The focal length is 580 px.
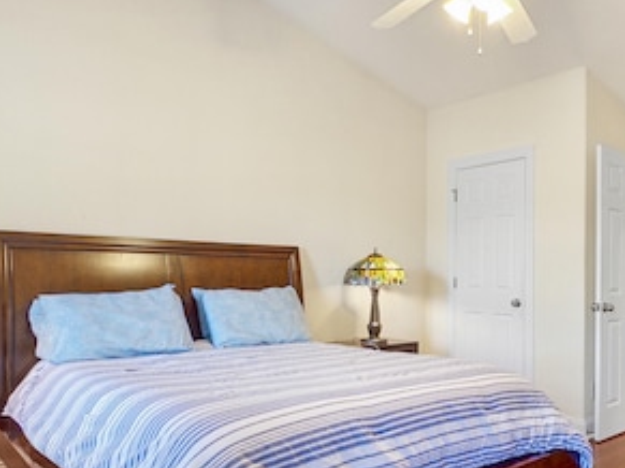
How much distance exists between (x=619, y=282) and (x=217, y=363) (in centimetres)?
275

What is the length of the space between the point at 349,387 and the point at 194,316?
185 cm

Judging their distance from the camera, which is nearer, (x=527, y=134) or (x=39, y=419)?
(x=39, y=419)

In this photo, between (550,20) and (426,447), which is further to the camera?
(550,20)

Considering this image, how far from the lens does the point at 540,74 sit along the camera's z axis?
398cm

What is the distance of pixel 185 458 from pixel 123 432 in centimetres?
42

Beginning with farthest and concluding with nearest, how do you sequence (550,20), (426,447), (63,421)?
(550,20)
(63,421)
(426,447)

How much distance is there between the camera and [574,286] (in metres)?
3.66

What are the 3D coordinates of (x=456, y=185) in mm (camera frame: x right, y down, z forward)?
(1224, -389, 4703)

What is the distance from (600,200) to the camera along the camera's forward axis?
3588 mm

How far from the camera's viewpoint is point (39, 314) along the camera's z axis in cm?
329

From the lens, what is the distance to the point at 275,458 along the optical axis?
162 cm

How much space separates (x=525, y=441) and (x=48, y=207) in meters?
2.84

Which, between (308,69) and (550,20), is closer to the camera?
(550,20)

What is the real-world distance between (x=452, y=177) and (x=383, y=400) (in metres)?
3.12

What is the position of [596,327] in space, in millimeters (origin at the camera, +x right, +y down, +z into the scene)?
(1902, 622, 3537)

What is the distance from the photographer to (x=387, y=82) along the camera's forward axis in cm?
479

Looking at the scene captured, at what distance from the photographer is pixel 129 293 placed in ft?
11.5

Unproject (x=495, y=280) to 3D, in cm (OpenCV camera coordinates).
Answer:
(144, 36, 428)

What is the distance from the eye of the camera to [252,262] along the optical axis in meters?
4.06

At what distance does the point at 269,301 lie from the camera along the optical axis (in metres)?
3.73

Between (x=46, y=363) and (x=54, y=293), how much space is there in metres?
0.49

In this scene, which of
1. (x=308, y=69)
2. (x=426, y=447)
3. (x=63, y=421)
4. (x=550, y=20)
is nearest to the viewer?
(x=426, y=447)
